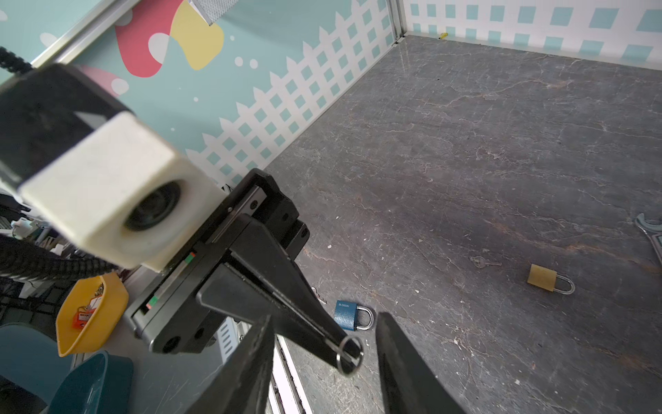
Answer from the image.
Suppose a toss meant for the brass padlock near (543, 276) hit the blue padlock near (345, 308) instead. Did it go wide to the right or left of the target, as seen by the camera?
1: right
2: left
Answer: 2
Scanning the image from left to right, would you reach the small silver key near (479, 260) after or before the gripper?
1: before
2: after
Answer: 2
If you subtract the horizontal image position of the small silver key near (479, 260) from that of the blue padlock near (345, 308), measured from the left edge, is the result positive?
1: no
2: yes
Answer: 1
